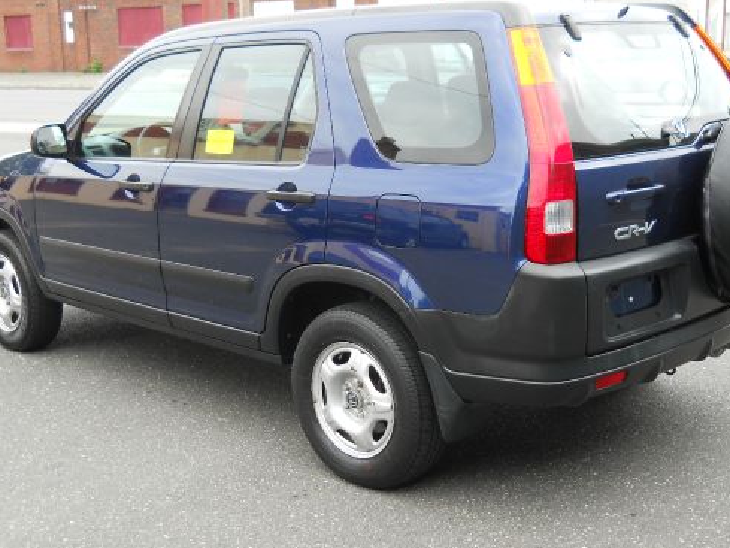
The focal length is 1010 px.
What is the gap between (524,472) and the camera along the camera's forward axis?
13.4 ft

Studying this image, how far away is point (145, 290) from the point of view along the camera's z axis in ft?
15.9

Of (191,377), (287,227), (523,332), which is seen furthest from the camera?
(191,377)

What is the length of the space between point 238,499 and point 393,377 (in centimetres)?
78

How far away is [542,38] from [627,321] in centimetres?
105

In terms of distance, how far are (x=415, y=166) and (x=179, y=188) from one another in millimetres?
1334

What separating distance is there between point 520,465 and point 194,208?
1.77 meters

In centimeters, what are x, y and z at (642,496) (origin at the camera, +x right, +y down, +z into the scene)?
(105, 84, 382)

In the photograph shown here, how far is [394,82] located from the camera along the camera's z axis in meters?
3.84

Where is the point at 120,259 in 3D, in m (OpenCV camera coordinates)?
(-1.19, -0.07, 4.91)

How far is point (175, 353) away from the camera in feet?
19.1

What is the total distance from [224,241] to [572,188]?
1618 millimetres

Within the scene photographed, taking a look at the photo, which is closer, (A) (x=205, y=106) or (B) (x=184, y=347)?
(A) (x=205, y=106)

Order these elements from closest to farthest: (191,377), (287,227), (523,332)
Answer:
(523,332)
(287,227)
(191,377)

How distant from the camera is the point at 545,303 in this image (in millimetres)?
3340

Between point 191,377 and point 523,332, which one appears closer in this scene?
point 523,332

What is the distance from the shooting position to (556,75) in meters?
3.49

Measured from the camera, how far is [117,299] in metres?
5.03

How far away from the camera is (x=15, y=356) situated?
584 centimetres

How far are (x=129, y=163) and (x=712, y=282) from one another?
2.73 m

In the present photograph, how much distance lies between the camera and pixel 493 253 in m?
3.41

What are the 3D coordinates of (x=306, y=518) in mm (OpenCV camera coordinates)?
(-214, 900, 3739)
